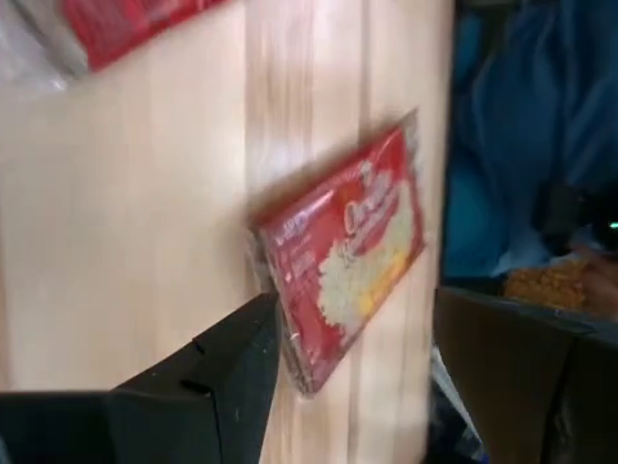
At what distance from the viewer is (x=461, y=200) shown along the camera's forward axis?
1.328 feet

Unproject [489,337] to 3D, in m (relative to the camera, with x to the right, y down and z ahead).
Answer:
(0.032, 0.018, 0.072)

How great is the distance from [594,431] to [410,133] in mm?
242

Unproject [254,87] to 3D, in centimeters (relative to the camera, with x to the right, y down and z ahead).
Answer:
(-2.2, -5.9, 16.9)

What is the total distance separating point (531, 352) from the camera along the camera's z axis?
6.3 cm

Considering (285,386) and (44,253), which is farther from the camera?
(285,386)

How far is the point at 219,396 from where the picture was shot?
6.5 centimetres

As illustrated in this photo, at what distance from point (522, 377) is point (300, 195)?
0.146m

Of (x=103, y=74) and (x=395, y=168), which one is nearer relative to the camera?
(x=103, y=74)

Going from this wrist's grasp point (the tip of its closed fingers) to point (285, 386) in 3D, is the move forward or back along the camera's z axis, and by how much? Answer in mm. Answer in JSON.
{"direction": "forward", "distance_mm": 97}

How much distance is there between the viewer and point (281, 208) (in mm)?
187

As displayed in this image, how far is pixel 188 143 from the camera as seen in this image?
146 millimetres

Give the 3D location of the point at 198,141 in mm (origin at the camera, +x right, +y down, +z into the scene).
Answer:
(-39, -32, 149)

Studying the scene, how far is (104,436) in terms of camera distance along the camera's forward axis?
0.130 feet

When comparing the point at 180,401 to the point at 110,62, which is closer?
the point at 180,401

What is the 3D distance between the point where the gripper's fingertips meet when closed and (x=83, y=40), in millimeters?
104

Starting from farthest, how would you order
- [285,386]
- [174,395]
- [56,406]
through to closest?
[285,386] → [174,395] → [56,406]

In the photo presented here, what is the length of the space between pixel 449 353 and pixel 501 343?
23mm

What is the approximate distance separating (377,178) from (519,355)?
183 millimetres

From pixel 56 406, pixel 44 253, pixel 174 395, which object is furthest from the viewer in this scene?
pixel 44 253

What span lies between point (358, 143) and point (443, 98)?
152 millimetres

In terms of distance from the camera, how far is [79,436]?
0.124ft

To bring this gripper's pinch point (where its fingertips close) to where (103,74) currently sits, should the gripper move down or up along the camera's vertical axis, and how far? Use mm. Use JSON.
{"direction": "up", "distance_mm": 66}

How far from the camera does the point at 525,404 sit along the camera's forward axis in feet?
0.202

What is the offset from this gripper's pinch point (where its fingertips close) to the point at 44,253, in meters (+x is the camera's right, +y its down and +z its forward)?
(-0.083, -0.014, 0.003)

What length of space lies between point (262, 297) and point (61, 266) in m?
0.058

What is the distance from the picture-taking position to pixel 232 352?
0.072 metres
